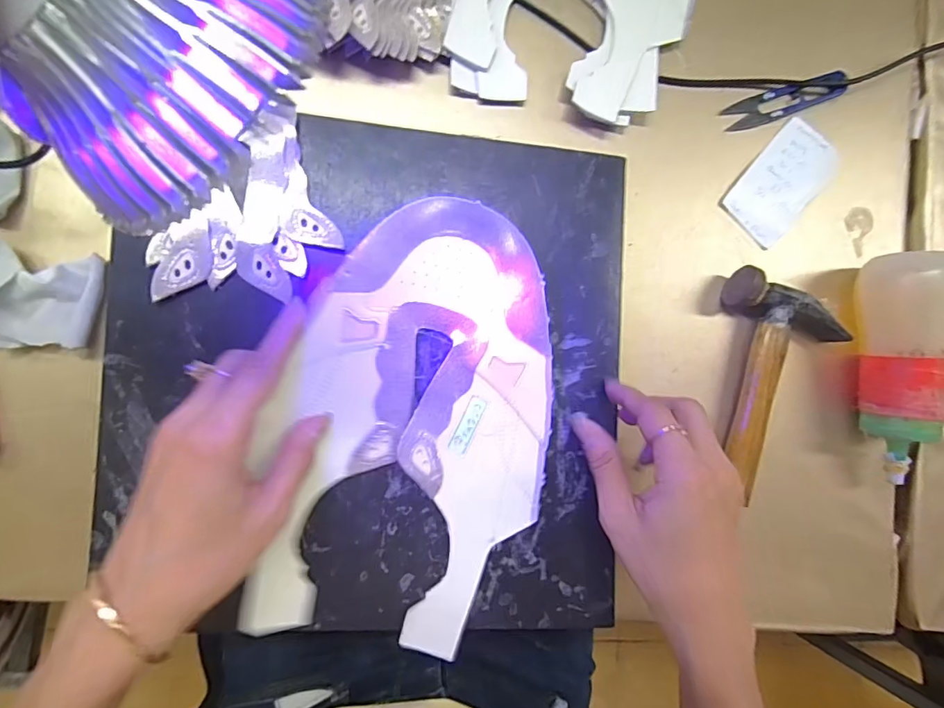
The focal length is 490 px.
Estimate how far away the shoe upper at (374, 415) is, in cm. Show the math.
Endpoints: (455, 197), (400, 646)
Real span: about 26.3 cm
Span in the image = sqrt((455 - 400)^2 + (646 - 197)^2) = 452 px
Distance from the camera = focal length * real span / span in the image = 490 * 26.3 / 452 = 28.5 cm
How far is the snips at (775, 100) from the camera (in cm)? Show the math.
Endpoints: (719, 115), (845, 73)
Real span: about 10.0 cm
Span in the image = sqrt((845 - 719)^2 + (115 - 73)^2) = 133 px
Distance from the camera = focal length * real span / span in the image = 490 * 10.0 / 133 = 36.8 cm
